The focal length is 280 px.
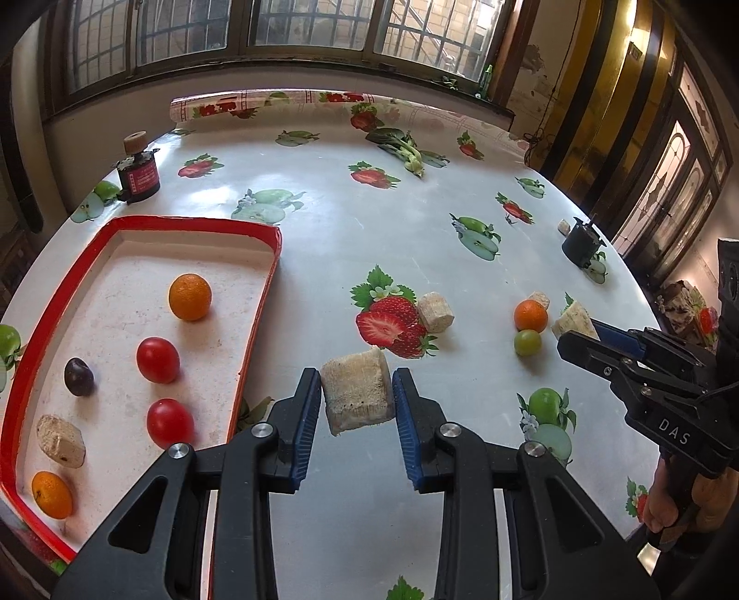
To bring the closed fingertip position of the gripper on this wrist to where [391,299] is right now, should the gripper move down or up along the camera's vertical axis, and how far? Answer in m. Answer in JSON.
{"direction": "up", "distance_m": 0.038}

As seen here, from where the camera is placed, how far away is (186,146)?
0.41m

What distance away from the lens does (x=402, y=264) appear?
0.907 feet

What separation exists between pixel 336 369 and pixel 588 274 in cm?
47.9

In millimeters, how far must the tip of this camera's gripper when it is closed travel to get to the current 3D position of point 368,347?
82

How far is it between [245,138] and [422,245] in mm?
393

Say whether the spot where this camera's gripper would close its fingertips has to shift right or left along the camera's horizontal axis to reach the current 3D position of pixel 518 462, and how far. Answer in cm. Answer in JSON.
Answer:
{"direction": "right", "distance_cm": 4.8}

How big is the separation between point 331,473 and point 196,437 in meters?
0.09

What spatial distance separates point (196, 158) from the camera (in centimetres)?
37.4

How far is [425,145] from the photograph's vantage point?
0.55m

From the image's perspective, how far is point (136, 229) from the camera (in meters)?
0.23

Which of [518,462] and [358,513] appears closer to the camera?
[518,462]

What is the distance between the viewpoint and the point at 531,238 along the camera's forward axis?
1.246 ft

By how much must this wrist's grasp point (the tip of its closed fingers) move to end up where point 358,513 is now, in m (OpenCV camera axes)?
(0.002, 0.091, 0.005)

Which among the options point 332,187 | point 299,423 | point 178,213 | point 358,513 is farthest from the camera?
point 332,187

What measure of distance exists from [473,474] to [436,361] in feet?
0.52

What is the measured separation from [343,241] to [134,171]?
293 millimetres

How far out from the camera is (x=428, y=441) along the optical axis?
75mm

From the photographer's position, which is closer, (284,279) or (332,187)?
(284,279)

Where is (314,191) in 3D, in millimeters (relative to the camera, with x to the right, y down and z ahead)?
(-51, -140, 339)

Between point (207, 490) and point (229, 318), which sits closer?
point (207, 490)

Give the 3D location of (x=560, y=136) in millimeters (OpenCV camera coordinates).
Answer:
(1077, -871, 1002)

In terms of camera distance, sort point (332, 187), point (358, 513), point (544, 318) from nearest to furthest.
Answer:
point (358, 513)
point (544, 318)
point (332, 187)

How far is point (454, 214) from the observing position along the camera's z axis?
0.36 metres

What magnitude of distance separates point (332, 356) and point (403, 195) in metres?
0.27

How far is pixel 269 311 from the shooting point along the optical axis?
0.22 m

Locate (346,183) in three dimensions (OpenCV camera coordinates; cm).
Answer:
(-1.1, -16.4, 36.6)
